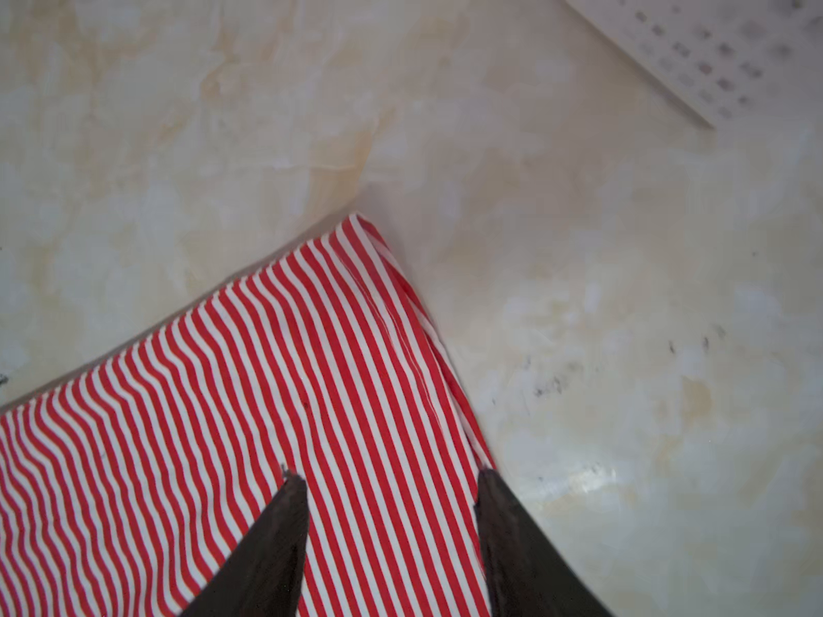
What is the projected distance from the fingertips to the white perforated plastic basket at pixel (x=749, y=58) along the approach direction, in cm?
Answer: approx. 13.0 centimetres
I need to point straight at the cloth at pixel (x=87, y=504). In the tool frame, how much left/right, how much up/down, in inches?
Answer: left by 7.1 inches / down by 4.4 inches
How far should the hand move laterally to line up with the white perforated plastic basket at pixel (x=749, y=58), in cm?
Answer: right by 17.2 centimetres
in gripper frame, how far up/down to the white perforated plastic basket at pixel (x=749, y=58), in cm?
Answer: up by 10.7 centimetres
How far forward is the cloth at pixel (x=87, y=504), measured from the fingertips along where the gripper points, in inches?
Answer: approx. 2.9 inches
